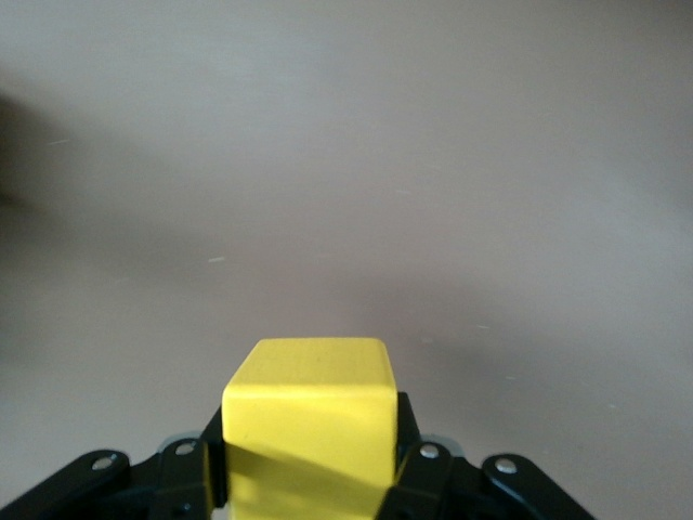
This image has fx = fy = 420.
Looking at point (544,358) and the yellow block at (309,418), what sits nearer the lens is the yellow block at (309,418).
The distance between the lens and point (315,95) is 376 mm.
The vector from point (315,95) to the yellow block at (309,418) has a length of 323 mm.
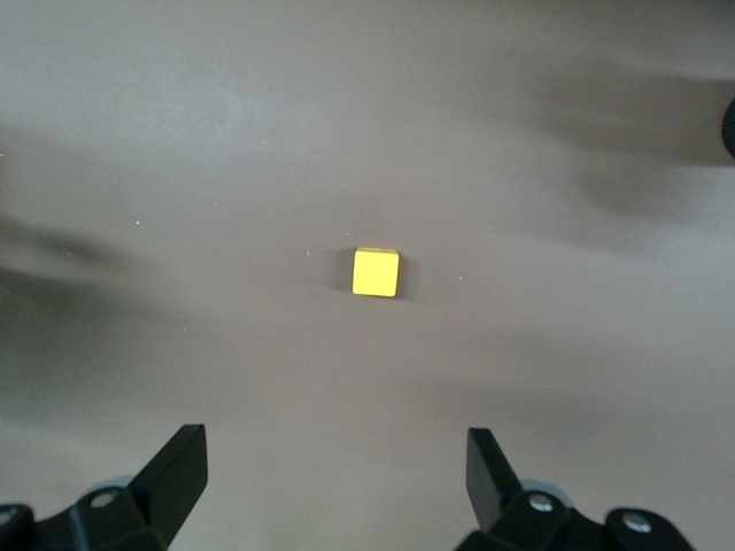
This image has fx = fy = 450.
Looking at the small yellow block at (376,272) and point (242,386), what sits nearer the lens is the small yellow block at (376,272).
The distance between the lens and point (369,419) is 592 mm.
The vector from point (411,308) to the small yellow block at (376,272) has a length of 83 mm.
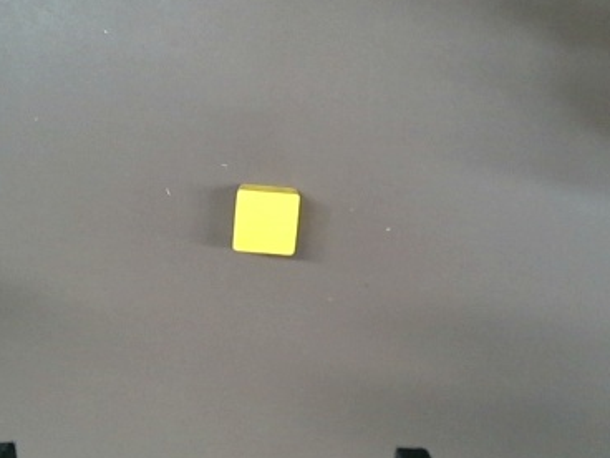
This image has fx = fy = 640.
Looking at point (401,404) and the yellow block at (266,223), what sits nearer the lens is the yellow block at (266,223).
The distance between the lens and point (368,344) is 580 mm.
The vector from point (516,452) to point (401,404) has a length of 116 mm.
